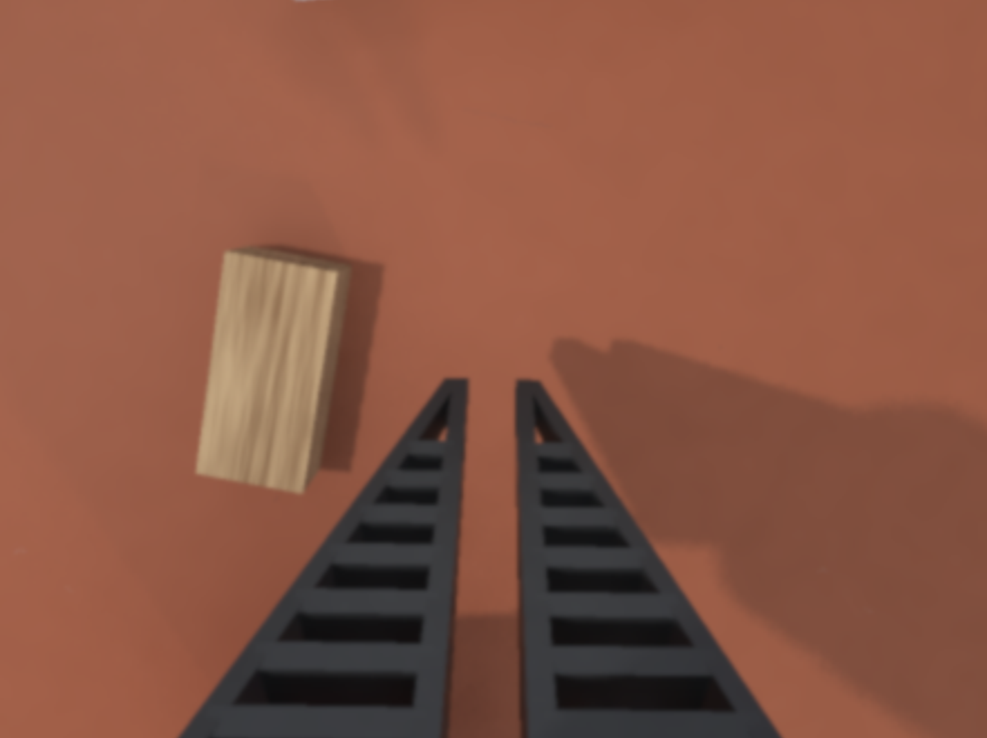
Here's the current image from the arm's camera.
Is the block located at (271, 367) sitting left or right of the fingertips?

left

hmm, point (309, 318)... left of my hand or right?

left

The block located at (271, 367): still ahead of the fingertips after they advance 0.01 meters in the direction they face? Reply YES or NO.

YES

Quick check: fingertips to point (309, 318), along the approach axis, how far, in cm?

roughly 2.6 centimeters

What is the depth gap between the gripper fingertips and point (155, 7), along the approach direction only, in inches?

roughly 2.8 inches

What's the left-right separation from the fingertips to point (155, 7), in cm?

8.7 centimeters left

